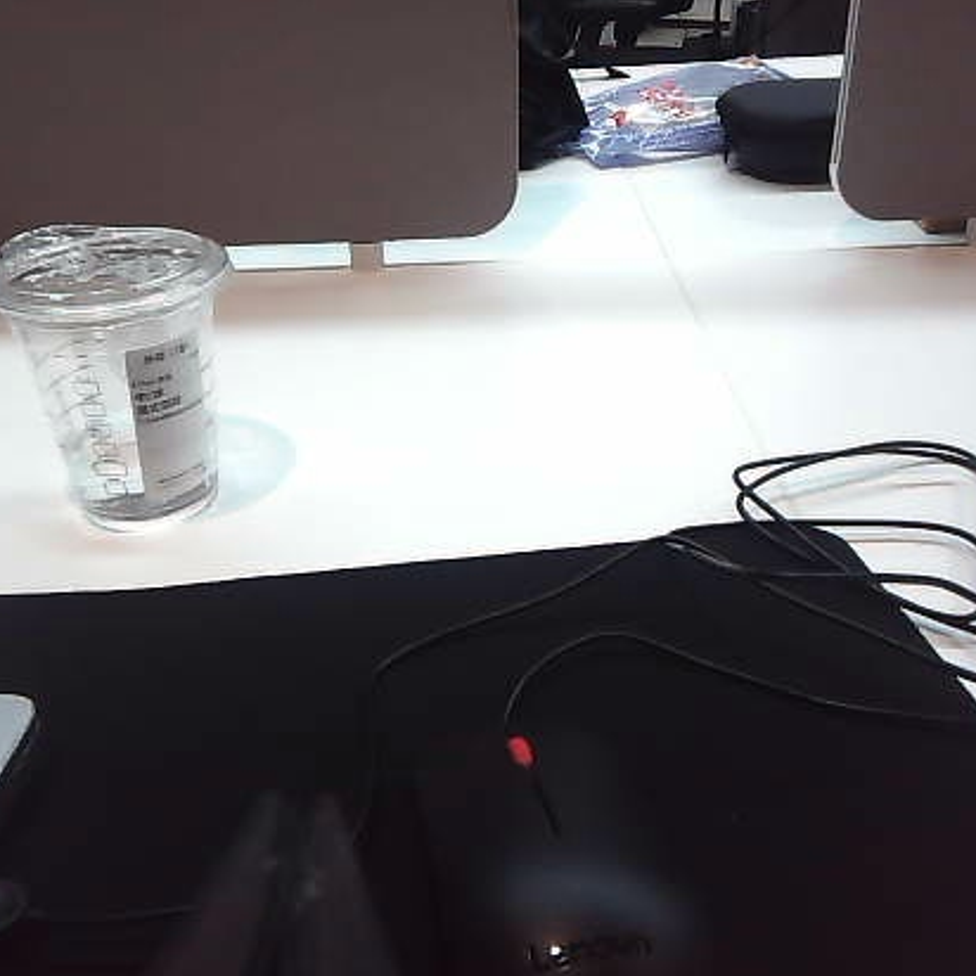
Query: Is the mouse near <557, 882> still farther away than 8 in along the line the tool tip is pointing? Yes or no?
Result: no
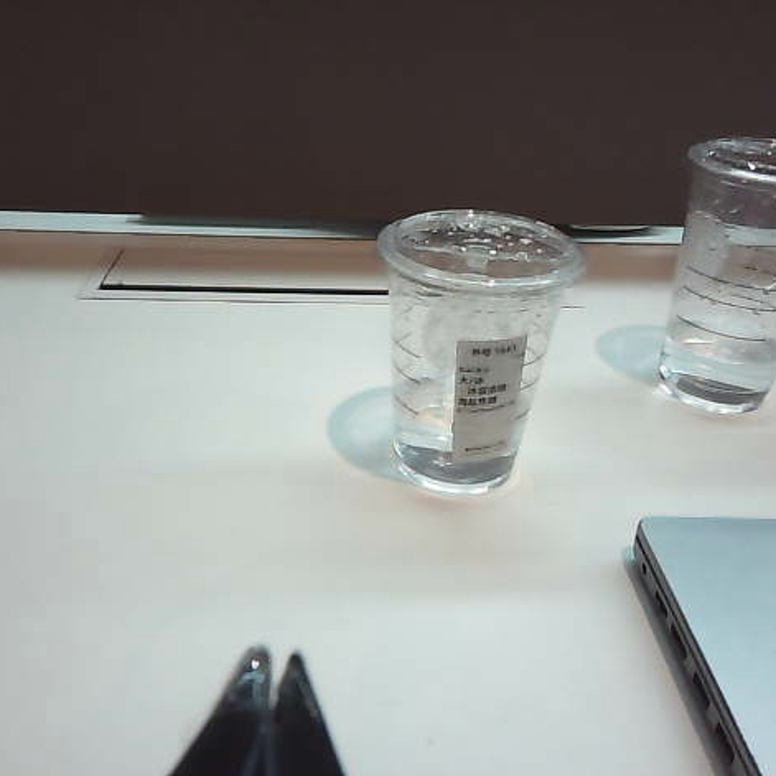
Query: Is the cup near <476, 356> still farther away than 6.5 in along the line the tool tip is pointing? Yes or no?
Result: yes
